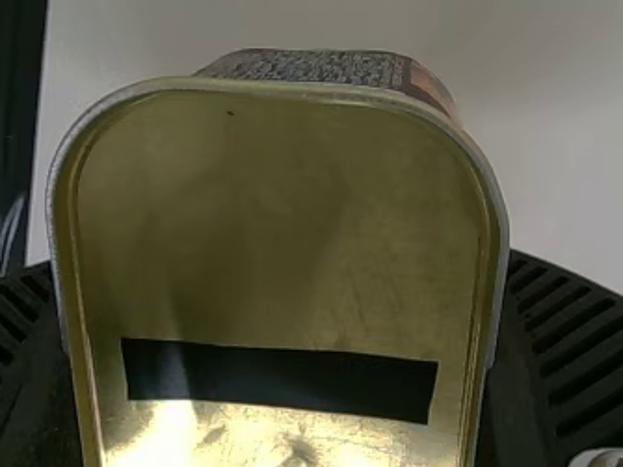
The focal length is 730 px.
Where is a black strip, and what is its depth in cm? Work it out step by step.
Position in the image: (279, 380)
Edge pixels: (123, 366), (432, 392)
Size in pixels = √((432 − 123)² + (392 − 366)²) = 310 px
Actual size ≈ 4.1 cm
Depth = focal length × actual size ÷ size in pixels = 730 × 4.1 ÷ 310 = 9.7 cm
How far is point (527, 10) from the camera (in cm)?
17.1
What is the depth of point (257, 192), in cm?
8.9
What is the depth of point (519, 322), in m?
0.10
